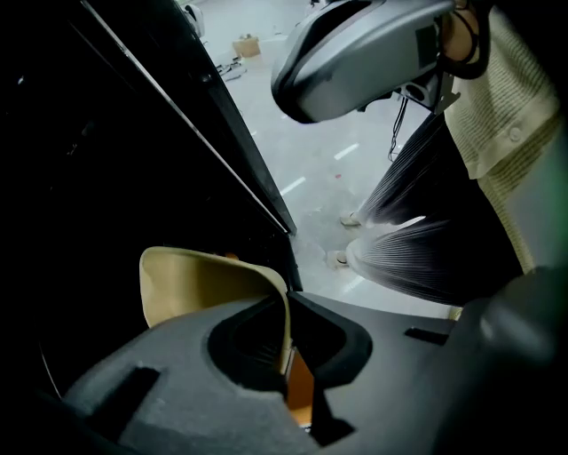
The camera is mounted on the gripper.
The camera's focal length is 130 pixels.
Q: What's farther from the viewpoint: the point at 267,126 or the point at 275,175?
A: point at 267,126
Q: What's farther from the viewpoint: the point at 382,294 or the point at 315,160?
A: point at 315,160
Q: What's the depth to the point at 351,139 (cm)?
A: 95.0
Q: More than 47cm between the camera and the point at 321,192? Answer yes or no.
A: Yes
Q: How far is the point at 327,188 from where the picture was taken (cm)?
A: 88.1
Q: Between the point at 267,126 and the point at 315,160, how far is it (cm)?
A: 65.7
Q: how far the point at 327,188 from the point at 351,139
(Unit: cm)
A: 55.4
